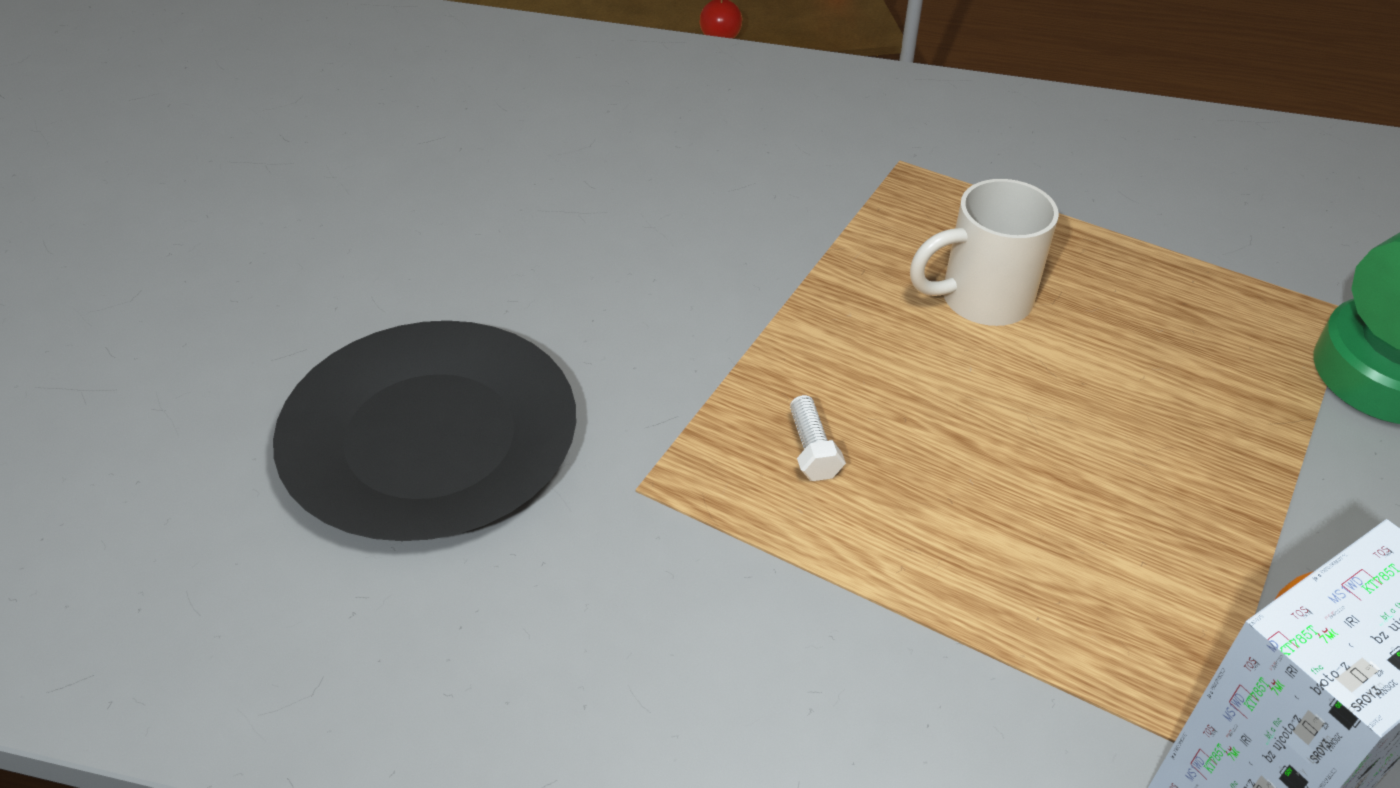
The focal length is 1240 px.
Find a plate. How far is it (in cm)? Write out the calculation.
Pixel: (424, 430)
Endpoints: (274, 460), (574, 400)
Size in the image = √((574 − 274)² + (460 − 400)²) = 306 px
True size ≈ 18.8 cm
Depth = focal length × true size / size in the image = 1240 × 18.8 / 306 = 76.2 cm
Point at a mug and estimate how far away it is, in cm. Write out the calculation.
Pixel: (990, 259)
Endpoints: (963, 316), (1002, 179)
Size in the image = √((1002 − 963)² + (316 − 179)²) = 142 px
True size ≈ 9.9 cm
Depth = focal length × true size / size in the image = 1240 × 9.9 / 142 = 86.5 cm
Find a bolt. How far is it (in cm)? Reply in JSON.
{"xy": [815, 442], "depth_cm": 76.8}
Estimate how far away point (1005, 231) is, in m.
0.89
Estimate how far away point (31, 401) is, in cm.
81.1
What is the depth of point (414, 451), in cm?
78.1
